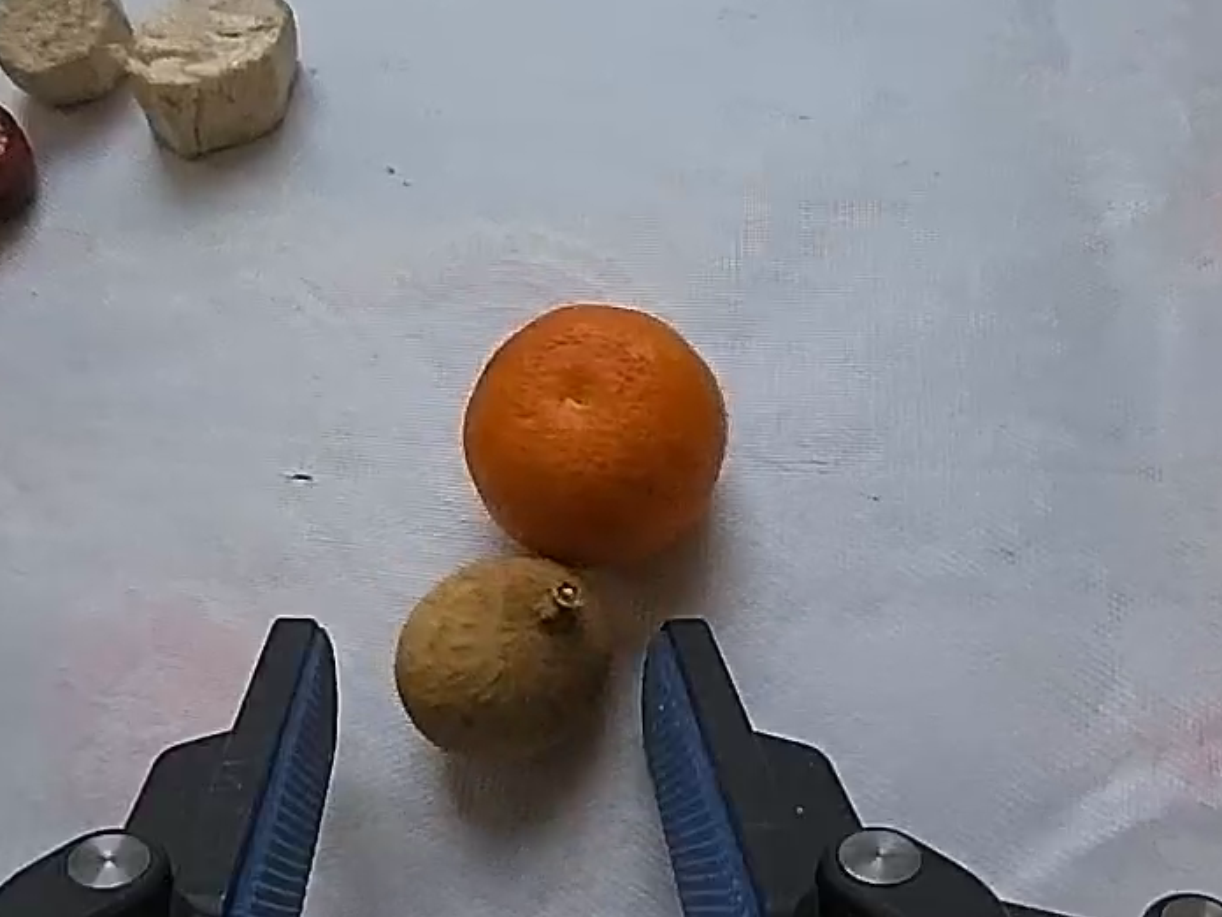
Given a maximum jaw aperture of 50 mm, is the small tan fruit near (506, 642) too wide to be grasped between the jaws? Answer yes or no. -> No
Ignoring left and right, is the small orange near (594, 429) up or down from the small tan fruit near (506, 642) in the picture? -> Up
